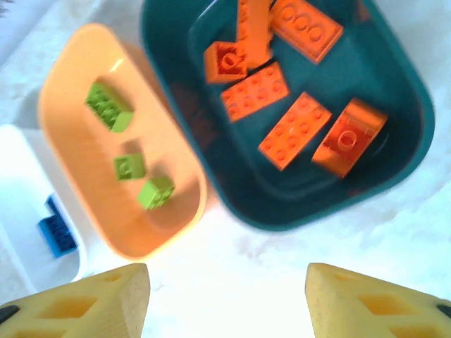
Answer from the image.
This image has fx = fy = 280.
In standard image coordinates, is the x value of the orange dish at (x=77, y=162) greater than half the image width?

No.

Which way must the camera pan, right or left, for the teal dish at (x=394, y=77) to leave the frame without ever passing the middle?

Left.

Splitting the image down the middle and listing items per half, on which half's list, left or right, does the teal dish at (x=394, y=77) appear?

Right.

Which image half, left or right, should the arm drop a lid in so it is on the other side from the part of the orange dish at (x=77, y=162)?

Right.

